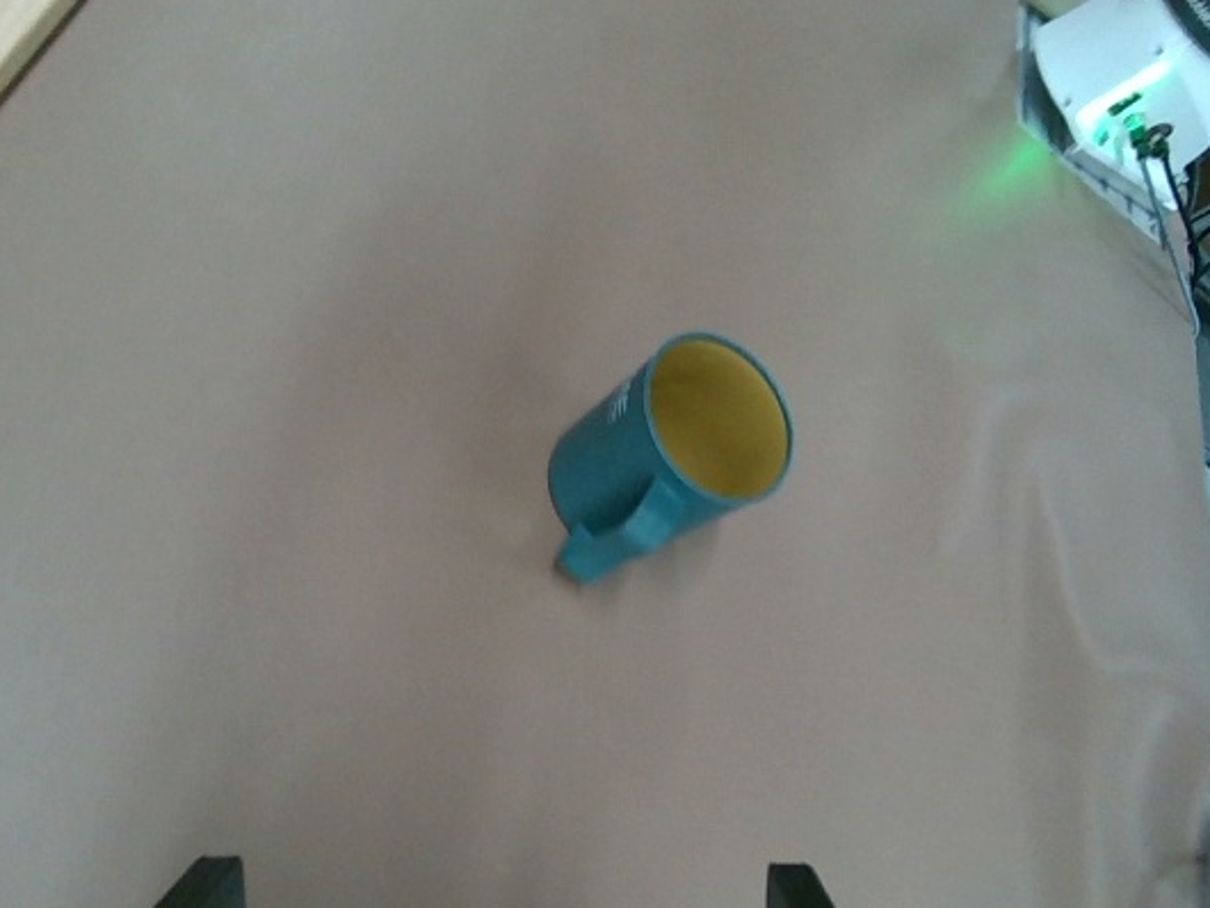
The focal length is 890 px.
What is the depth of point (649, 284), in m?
0.521
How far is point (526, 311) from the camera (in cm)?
47.1
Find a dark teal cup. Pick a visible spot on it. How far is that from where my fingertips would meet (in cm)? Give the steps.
Where the fingertips would meet: pixel (508, 880), depth ~ 16.4 cm
Dark teal cup: pixel (660, 491), depth ~ 36.9 cm
Forward = object depth - fingertip depth = 36.9 - 16.4 = 20.5 cm
Right of the fingertips ~ 5.0 cm
Down from the fingertips ~ -8.5 cm
Straight-line distance = sqrt(forward**2 + right**2 + down**2) = sqrt(20.5**2 + 5.0**2 + (-8.5)**2) = 22.7 cm
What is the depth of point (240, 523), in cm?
36.6
